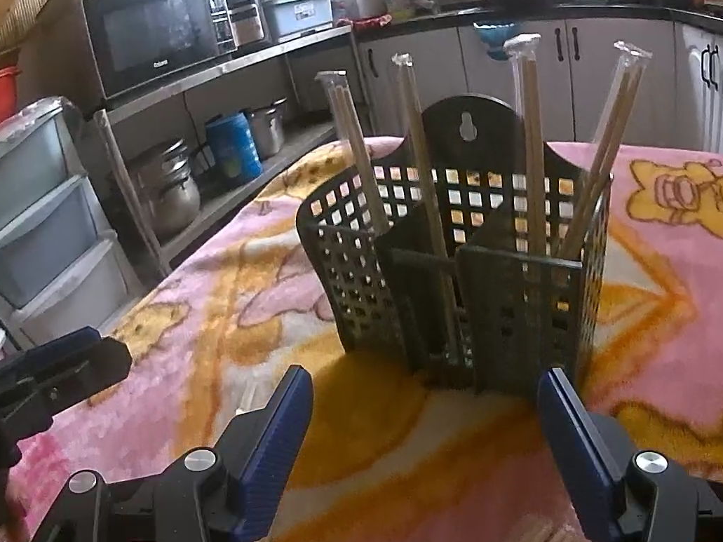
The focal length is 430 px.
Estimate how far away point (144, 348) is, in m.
0.36
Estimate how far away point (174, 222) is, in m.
0.92
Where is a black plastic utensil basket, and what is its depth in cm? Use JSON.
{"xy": [524, 309], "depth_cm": 21.1}
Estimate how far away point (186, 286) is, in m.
0.45
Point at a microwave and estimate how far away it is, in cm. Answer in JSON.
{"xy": [104, 46], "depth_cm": 65.6}
